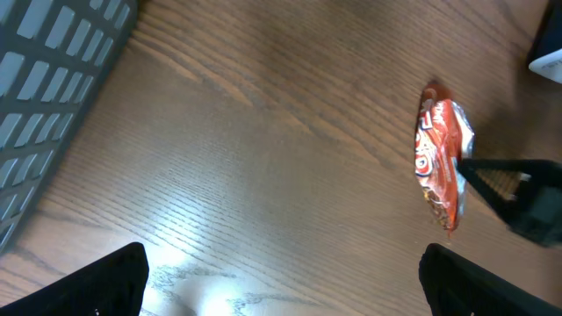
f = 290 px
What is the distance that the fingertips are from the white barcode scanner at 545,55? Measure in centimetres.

40.1 cm

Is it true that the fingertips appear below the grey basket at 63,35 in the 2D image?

Yes

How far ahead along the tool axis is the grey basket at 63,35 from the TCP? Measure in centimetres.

12.6 cm

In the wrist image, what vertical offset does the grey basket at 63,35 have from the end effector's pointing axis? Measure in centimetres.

Up 6.3 cm

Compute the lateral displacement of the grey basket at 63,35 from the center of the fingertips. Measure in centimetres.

Left 14.0 cm

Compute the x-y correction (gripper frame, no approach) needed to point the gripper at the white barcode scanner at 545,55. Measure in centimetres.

Right 29.7 cm, up 3.6 cm

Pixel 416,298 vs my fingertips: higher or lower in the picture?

Lower

